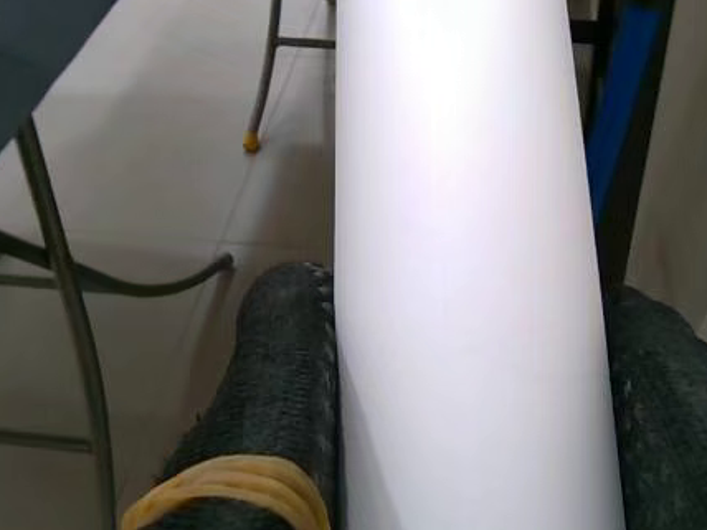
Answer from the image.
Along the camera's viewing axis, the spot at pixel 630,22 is 34.3cm out.
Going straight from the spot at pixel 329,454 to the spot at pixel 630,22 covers 34.6cm.
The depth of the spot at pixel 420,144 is 8.0cm.
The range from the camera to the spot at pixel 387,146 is 8.2cm.
